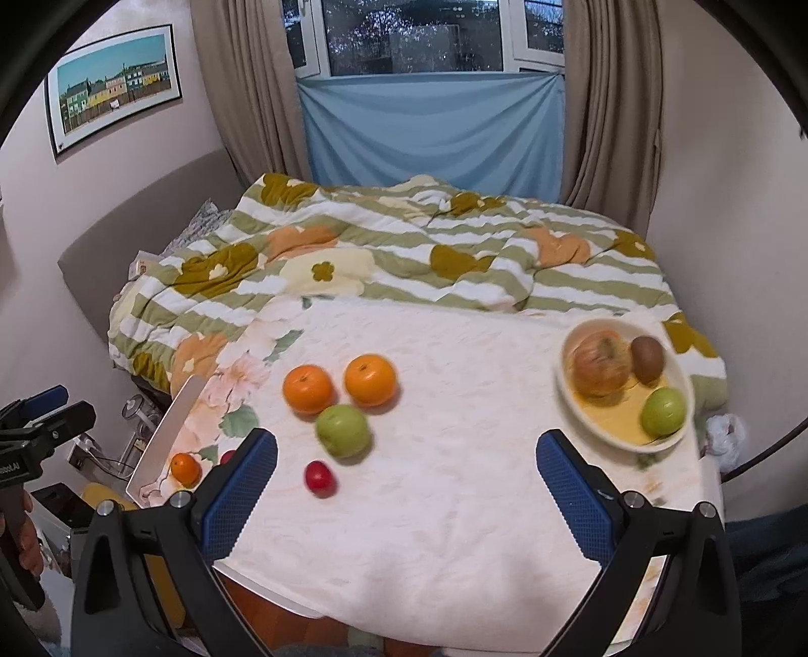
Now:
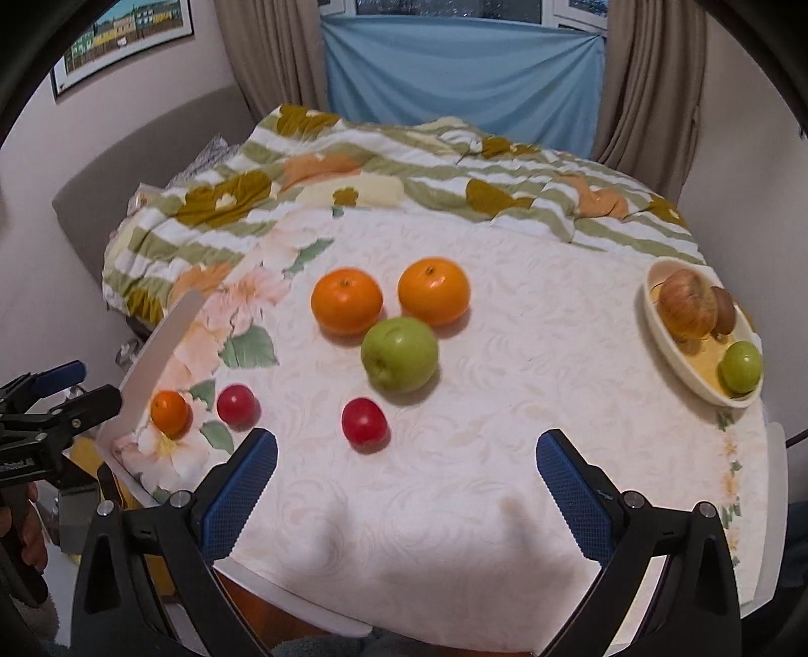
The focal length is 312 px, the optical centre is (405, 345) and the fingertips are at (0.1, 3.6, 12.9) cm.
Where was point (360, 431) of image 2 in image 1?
[315, 484]
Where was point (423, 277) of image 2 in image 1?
[358, 372]
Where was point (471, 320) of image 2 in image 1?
[401, 398]
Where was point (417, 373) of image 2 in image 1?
[352, 444]
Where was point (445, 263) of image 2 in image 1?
[377, 358]
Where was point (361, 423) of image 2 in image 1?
[315, 478]
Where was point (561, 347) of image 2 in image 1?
[474, 415]
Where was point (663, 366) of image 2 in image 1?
[574, 421]
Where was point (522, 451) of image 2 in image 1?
[432, 498]
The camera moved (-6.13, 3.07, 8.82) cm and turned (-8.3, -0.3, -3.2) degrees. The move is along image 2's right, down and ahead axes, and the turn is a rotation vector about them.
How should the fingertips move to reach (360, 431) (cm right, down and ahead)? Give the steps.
Match in image 1: (315, 484)
Lens distortion: too large to triangulate
Estimated depth ≈ 19.1 cm
Right of the camera = (x − centre x) × depth / focal length = (360 − 405) × 19.1 / 312 = -2.8 cm
Down from the camera = (y − centre y) × depth / focal length = (431 − 345) × 19.1 / 312 = 5.3 cm
From the fingertips = (right, down, depth) − fingertips = (-2.8, 5.3, 19.1) − (0.1, 3.6, 12.9) = (-2.9, 1.7, 6.2) cm
Between the fingers? no
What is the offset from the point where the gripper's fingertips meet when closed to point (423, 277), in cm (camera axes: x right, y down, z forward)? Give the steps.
Match in image 1: (358, 372)
Lens distortion: small
With the camera's turn undone = (358, 372) rotated by (8.3, 0.3, 3.2) degrees = (360, 324)
Shift in x = 360 − 423 = -63 px
Pixels from centre = 360 − 405 = -45 px
Depth = (focal length × move right − pixels from centre × move ahead) / shift = (312 × (-6.13) − (-45) × 8.82) / (-63) = (-1912.56 − (-396.9)) / (-63) = -1515.66 / (-63) = 24.1 cm
Right of the camera ≈ 1.4 cm
Down from the camera ≈ -5.4 cm
From the fingertips = (right, down, depth) − fingertips = (1.4, -5.4, 24.1) − (0.1, 3.6, 12.9) = (1.3, -9.0, 11.2) cm
Between the fingers? no
